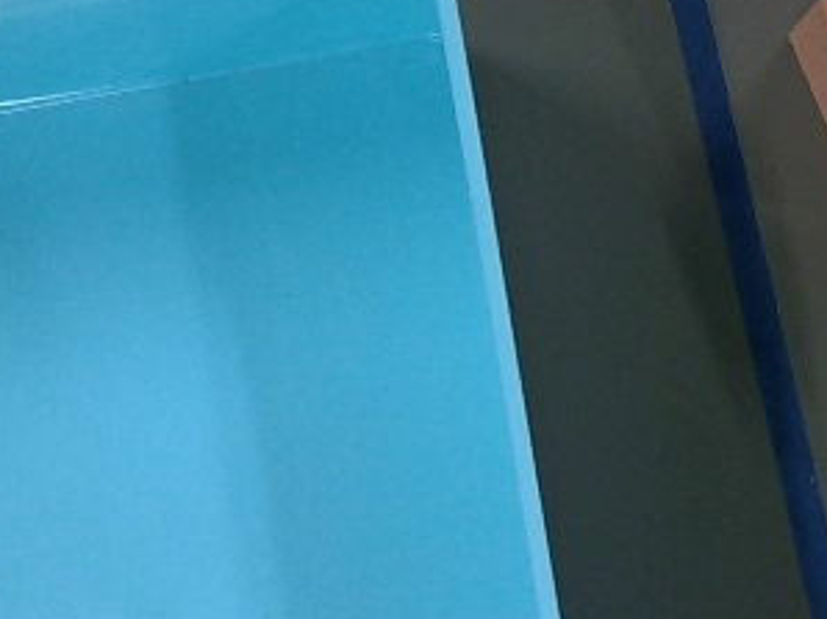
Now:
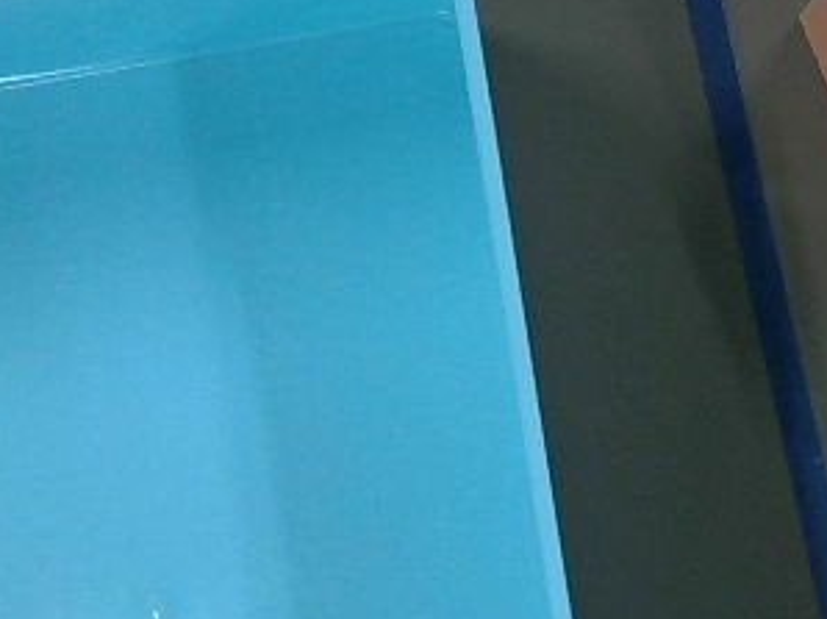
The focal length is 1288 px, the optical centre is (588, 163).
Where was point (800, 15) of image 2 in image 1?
[790, 36]
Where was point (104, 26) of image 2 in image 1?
[94, 53]
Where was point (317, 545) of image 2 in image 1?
[311, 569]
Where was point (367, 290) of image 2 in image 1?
[360, 313]
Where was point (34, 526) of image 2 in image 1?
[28, 551]
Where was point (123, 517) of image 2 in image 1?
[117, 542]
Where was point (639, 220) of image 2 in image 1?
[631, 241]
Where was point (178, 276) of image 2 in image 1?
[171, 300]
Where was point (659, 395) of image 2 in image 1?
[651, 416]
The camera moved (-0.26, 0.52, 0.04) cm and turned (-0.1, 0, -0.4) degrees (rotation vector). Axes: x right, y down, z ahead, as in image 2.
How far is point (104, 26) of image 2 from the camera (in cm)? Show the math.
Same point in image 1: (94, 53)
Lens distortion: small
With the camera's turn undone = (94, 53) rotated by (0.1, 0, 0.4) degrees = (95, 47)
Shift in y = 47 - 26 = 21 px
Pixels from centre = 47 - 163 = -116 px
Depth = (focal length · move down - pixels from centre · move ahead) / shift = (1288 · 0.52 - (-116) · 0.04) / 21 = (669.76 - (-4.64)) / 21 = 674.4 / 21 = 32.1 cm
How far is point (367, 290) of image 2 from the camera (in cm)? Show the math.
Same point in image 1: (360, 313)
Lens distortion: small
With the camera's turn undone = (360, 313) rotated by (0.1, 0, 0.4) degrees = (359, 309)
Shift in y = 309 - 290 = 19 px
Pixels from centre = 309 - 163 = 146 px
Depth = (focal length · move down - pixels from centre · move ahead) / shift = (1288 · 0.52 - 146 · 0.04) / 19 = (669.76 - 5.84) / 19 = 663.92 / 19 = 34.9 cm
